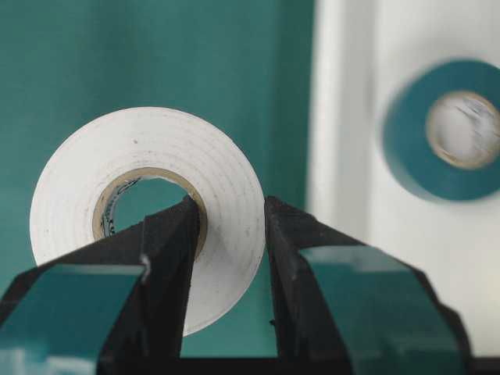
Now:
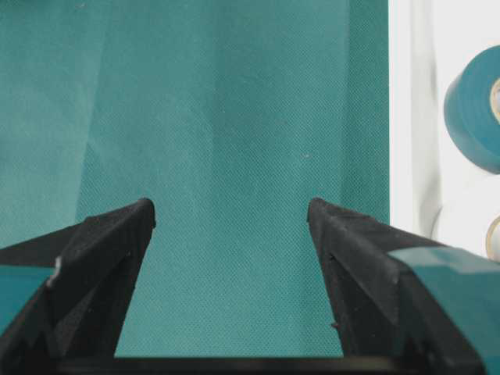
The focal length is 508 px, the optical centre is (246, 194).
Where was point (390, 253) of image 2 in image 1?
on the gripper
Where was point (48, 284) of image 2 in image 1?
on the gripper
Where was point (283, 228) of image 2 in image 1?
hidden
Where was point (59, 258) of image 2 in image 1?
on the gripper
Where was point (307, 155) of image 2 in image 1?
hidden
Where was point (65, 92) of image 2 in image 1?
out of view
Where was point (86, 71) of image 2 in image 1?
out of view
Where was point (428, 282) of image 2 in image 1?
on the gripper
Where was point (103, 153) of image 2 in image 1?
out of view
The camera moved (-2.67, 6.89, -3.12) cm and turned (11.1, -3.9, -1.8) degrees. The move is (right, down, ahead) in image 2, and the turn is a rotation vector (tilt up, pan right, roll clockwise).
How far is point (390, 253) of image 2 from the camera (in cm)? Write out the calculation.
Match in image 1: it moves with the camera, so can't triangulate
Depth ≈ 9.9 cm
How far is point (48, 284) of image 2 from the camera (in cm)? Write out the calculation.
Match in image 1: it moves with the camera, so can't triangulate
Depth ≈ 8.6 cm
